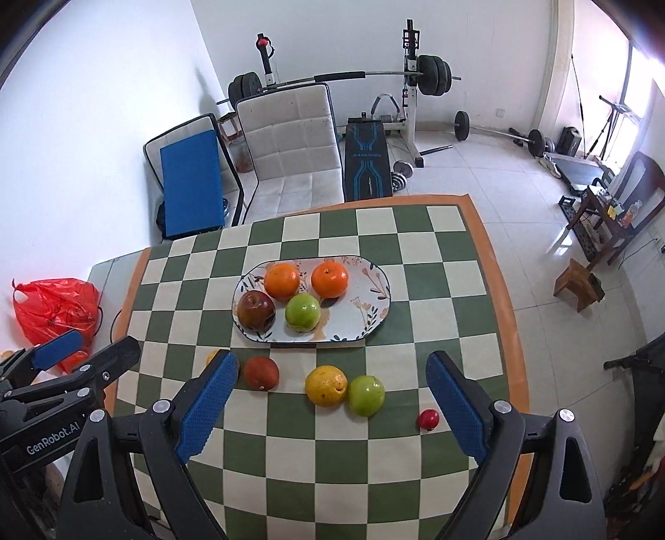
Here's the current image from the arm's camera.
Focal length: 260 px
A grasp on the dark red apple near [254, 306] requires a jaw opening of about 6 cm.
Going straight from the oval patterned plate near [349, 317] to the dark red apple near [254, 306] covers 16 cm.
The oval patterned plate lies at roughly 42 cm from the camera.
